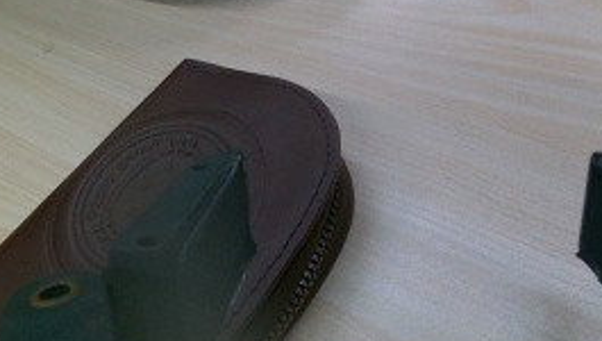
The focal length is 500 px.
Query: I need the actual distance from the surface at (414, 107) to the pouch seen at (266, 139), not the on-screen one. I need it in millimeters.
Result: I'd say 56 millimetres.
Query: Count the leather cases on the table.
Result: One leather case
Query: From the camera's point of view, how much farther is the pouch seen at (266, 139) than the surface at (498, 310), in millimeters?
Result: Estimated 20 millimetres.
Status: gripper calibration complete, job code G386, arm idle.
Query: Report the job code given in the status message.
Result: G386
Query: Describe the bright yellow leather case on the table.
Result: The leather case is dark brown, not bright yellow.
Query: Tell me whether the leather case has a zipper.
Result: Yes, a zipper runs along its side.
